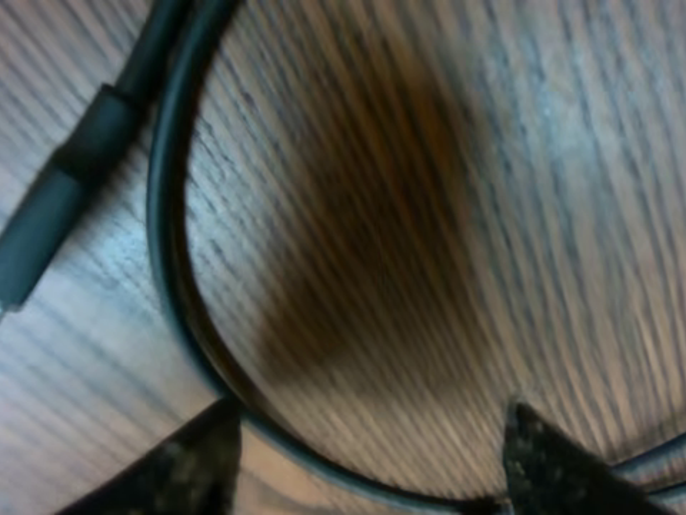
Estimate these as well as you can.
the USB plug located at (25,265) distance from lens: 86 mm.
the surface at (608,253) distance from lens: 87 mm.
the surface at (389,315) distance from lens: 97 mm.
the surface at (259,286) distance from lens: 96 mm.
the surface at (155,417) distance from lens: 117 mm.
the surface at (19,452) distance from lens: 127 mm.
